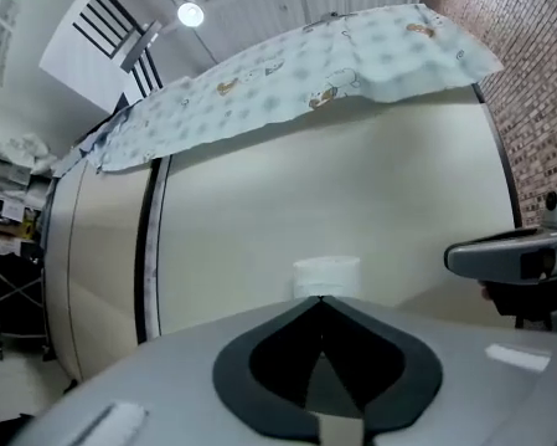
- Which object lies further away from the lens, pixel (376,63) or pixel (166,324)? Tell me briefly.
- pixel (166,324)
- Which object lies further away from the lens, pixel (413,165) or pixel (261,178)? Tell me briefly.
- pixel (261,178)
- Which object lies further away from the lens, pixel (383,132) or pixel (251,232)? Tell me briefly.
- pixel (251,232)
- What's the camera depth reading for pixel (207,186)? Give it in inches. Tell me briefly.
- About 19.2 inches.
